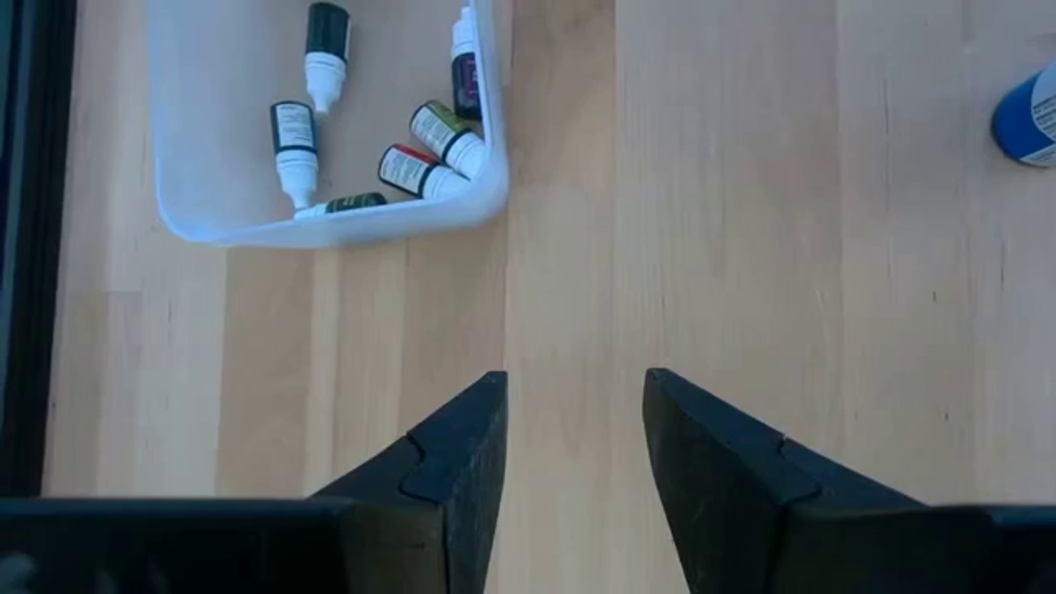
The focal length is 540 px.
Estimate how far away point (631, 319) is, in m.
0.226
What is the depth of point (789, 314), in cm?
21.4
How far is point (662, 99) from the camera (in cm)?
23.1
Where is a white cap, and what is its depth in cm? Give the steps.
Pixel: (324, 66)
Opposite edges: (325, 53), (325, 113)
Apparent span = 113 − 53 = 60 px
True span ≈ 2.6 cm
Depth = focal length × true span / apparent span = 540 × 2.6 / 60 = 23.4 cm
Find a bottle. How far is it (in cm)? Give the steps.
Pixel: (441, 131)
Opposite edges: (437, 153), (464, 122)
Apparent span = √((464 − 437)² + (153 − 122)²) = 41 px
True span ≈ 1.8 cm
Depth = focal length × true span / apparent span = 540 × 1.8 / 41 = 23.7 cm
